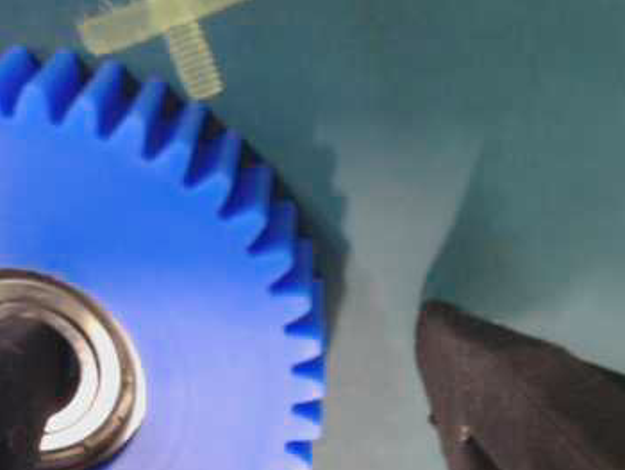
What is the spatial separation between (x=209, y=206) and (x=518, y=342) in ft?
0.137

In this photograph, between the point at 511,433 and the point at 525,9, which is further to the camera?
the point at 525,9

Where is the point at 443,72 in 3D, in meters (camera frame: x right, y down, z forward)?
(0.018, -0.022, 0.159)

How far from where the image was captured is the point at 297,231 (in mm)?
166

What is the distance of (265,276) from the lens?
149mm

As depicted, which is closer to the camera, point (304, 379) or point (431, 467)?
point (304, 379)

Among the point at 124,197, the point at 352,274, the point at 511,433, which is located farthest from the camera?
the point at 352,274

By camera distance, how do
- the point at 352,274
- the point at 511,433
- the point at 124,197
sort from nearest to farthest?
the point at 511,433
the point at 124,197
the point at 352,274

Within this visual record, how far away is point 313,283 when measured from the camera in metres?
0.162

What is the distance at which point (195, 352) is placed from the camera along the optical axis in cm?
15.4

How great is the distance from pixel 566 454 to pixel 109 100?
0.075 metres

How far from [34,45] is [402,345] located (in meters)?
0.068

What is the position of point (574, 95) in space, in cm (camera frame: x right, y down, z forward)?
(3.5, -1.9, 16.0)

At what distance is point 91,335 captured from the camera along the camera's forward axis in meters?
0.154

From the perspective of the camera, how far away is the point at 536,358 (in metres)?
0.125

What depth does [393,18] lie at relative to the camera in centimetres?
15.6

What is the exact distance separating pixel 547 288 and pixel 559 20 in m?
0.039

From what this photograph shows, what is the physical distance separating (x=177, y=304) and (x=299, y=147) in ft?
0.094

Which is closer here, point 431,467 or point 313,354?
point 313,354

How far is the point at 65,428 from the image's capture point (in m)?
0.160

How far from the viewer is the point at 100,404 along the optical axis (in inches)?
6.22

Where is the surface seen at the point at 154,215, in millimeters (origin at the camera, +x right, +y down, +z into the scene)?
(-20, -3, 146)

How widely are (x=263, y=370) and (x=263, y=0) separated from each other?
49 millimetres
